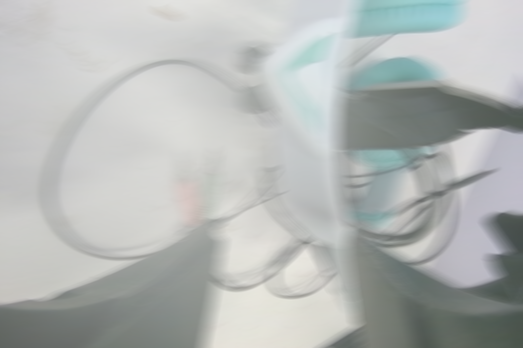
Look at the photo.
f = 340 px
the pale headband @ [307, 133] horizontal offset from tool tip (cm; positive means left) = -1.0
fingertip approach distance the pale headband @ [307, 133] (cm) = 1.6
